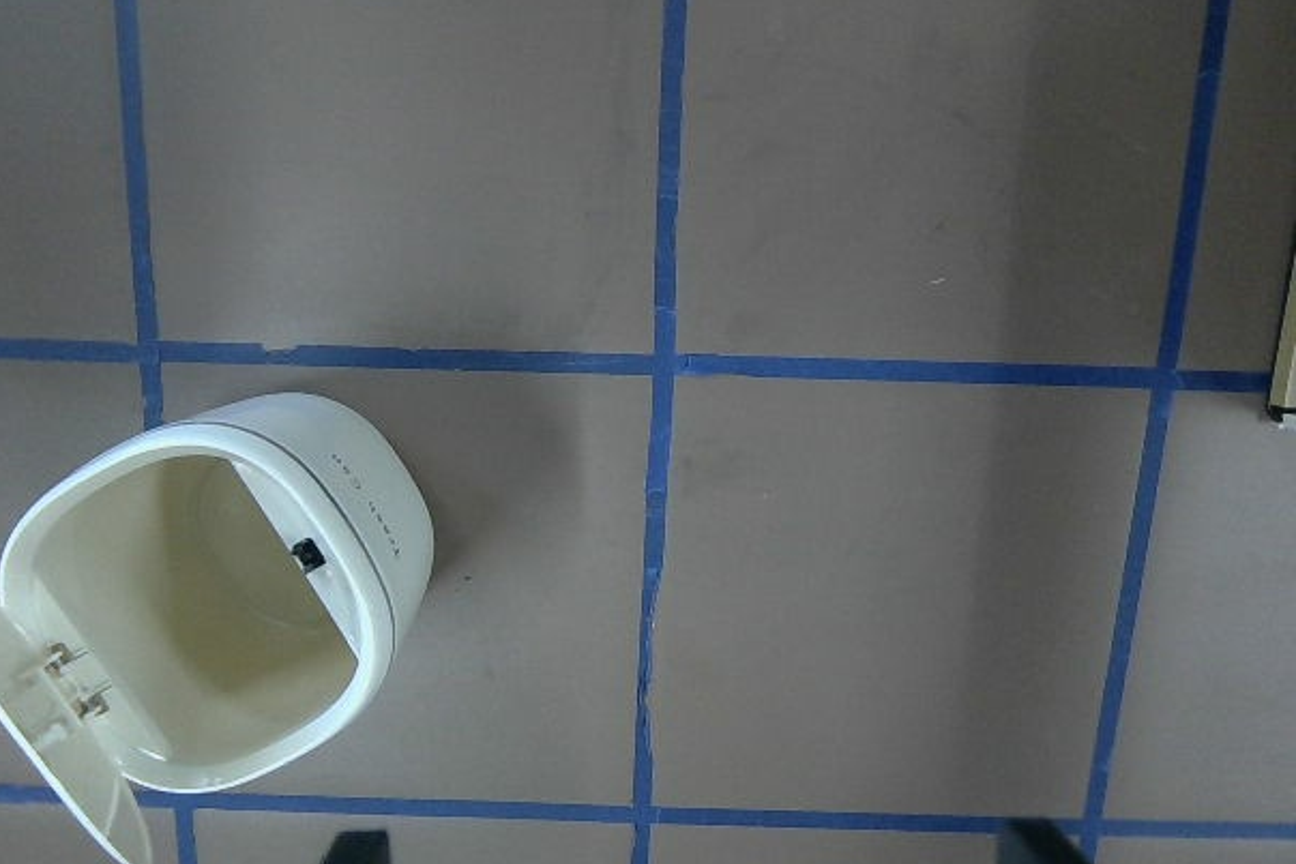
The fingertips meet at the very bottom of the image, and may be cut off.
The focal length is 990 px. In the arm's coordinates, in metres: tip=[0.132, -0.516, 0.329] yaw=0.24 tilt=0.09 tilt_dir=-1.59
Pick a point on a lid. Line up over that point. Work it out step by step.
Lid: at (16, 674)
Where the gripper would land: (655, 489)
Offset right in the picture ≈ -0.224 m
Offset up in the picture ≈ -0.034 m
Picture right, in the arm's axes = (cos(yaw), sin(yaw)) = (cos(0.24), sin(0.24)) = (0.971, 0.238)
Picture up, in the arm's axes = (-sin(yaw), cos(yaw)) = (-0.238, 0.971)
Move = offset right × picture right + offset up × picture up = -0.224 × (0.971, 0.238) + (-0.034) × (-0.238, 0.971) = (-0.209, -0.086) m
New position = tip + move = (0.132, -0.516) + (-0.209, -0.086) = (-0.077, -0.602) m
Distance to move = √((-0.209)² + (-0.086)²) = 0.226 m
Lined up to begin with (within 0.02 m)? 0.226 ≥ 0.02, so no
